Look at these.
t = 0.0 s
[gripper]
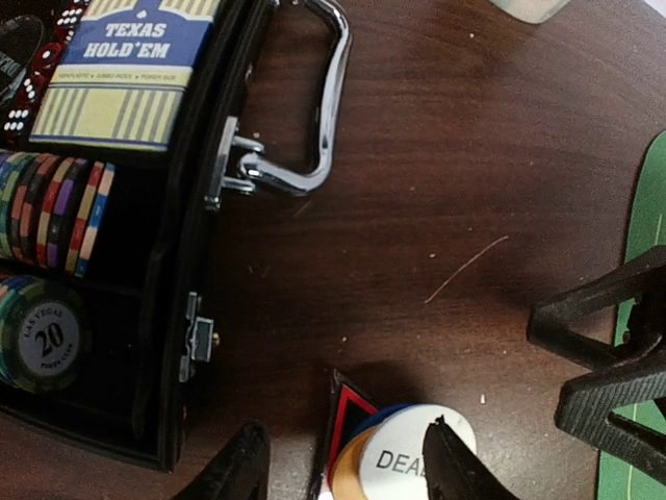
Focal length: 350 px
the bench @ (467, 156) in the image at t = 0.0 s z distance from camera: 0.157 m
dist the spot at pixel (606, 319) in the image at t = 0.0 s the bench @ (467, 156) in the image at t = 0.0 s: 0.127 m
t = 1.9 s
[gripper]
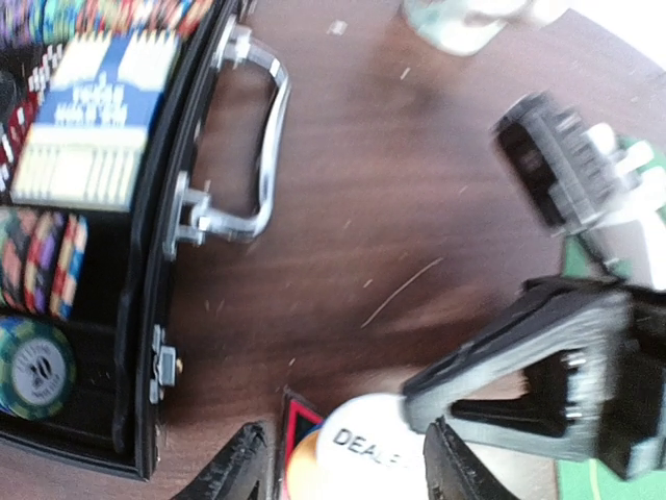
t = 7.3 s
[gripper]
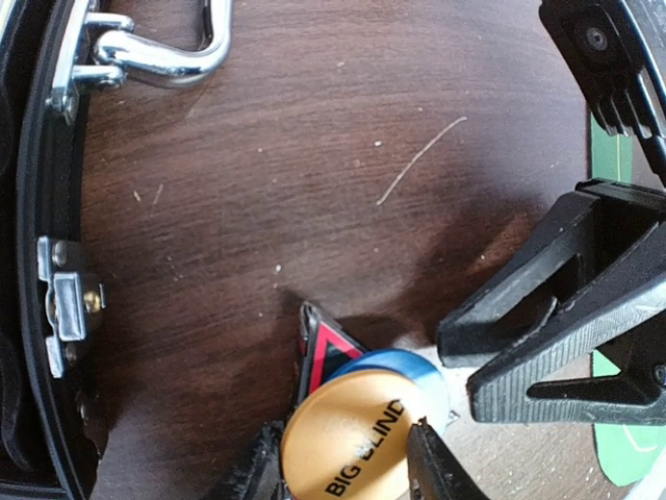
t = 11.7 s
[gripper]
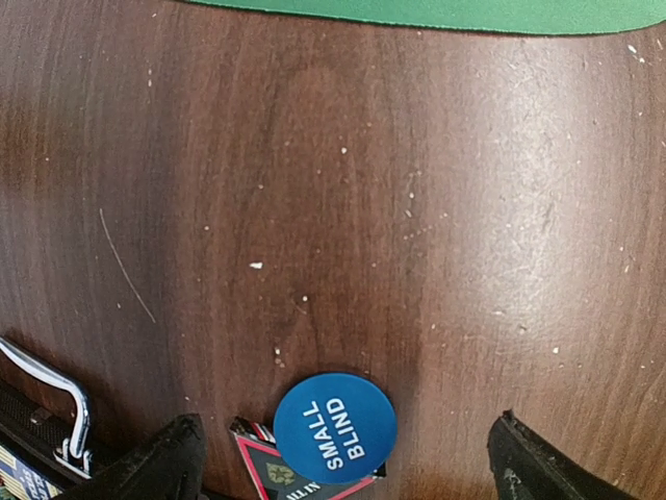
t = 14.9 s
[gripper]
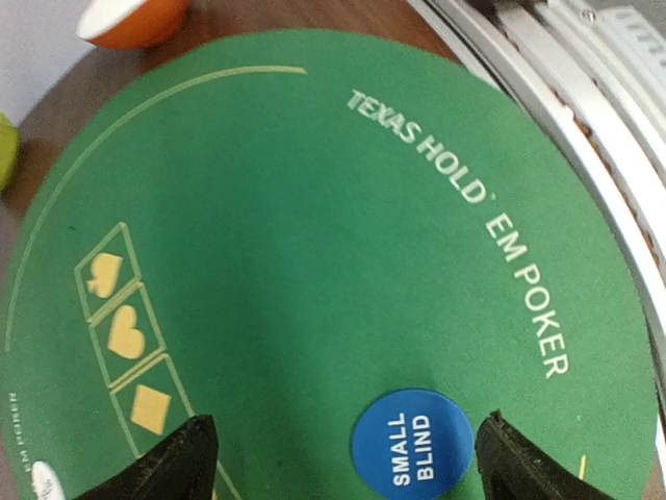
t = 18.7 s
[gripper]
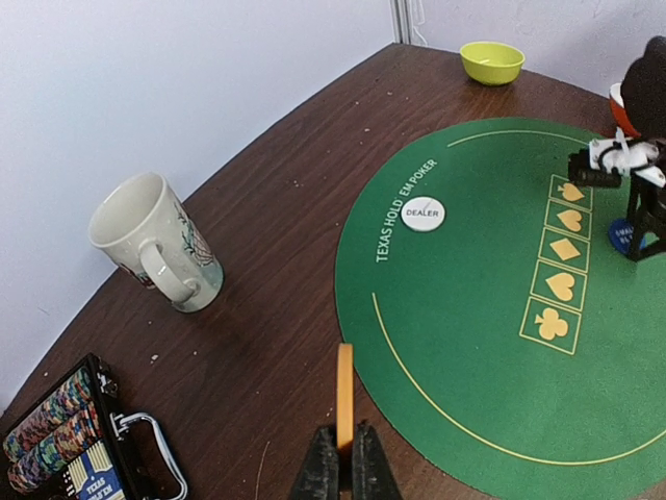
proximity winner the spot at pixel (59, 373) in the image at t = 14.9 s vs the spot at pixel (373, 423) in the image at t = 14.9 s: the spot at pixel (373, 423) in the image at t = 14.9 s
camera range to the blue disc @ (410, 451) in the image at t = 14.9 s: 0.122 m
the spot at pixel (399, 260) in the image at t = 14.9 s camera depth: 0.144 m
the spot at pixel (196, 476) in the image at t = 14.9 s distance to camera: 0.080 m
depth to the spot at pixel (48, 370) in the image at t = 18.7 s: 0.352 m
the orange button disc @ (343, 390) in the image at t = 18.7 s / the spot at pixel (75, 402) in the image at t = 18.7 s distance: 0.362 m
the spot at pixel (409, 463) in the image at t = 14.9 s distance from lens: 0.121 m
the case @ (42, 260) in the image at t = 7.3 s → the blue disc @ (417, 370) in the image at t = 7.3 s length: 0.095 m
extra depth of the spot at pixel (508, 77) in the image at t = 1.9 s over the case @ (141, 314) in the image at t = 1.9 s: 0.129 m
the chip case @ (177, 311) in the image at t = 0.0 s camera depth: 0.091 m
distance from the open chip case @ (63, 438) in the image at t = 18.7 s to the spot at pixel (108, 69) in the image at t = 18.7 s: 0.421 m
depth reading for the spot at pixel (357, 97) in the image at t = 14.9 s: 0.167 m
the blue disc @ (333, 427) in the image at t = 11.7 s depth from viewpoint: 0.125 m
